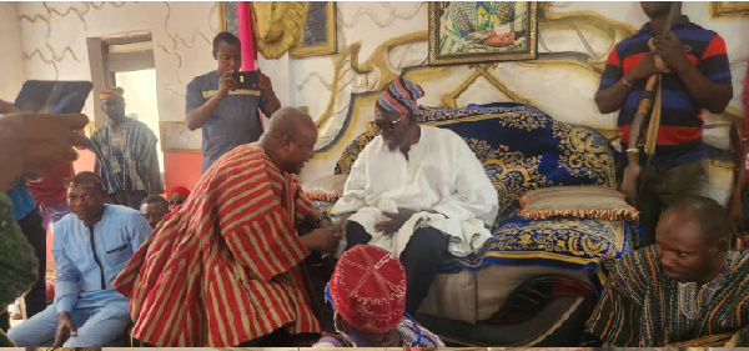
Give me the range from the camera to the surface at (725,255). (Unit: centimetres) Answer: ~330.4 centimetres
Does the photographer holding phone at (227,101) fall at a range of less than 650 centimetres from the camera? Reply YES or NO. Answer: YES
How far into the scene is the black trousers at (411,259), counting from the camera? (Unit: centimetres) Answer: ~350.7 centimetres
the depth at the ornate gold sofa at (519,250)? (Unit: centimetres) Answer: ~339.2 centimetres
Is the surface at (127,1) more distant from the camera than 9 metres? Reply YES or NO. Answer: NO
